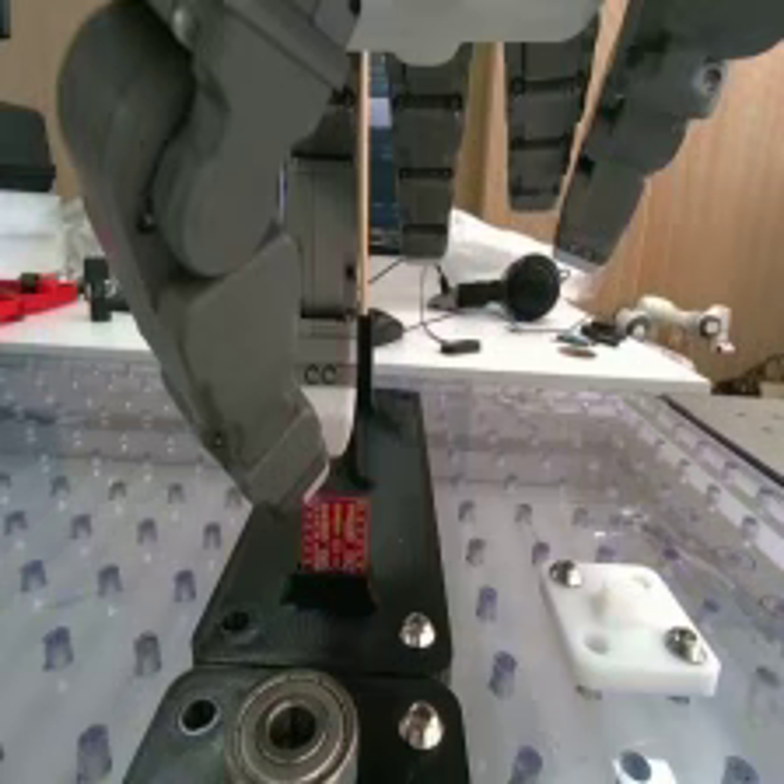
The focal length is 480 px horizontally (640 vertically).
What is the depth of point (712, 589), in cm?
16.9
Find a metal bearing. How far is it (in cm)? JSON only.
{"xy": [295, 729], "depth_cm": 9.2}
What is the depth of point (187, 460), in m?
0.232
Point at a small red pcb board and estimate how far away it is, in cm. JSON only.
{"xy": [337, 530], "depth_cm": 14.3}
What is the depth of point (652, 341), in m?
2.428
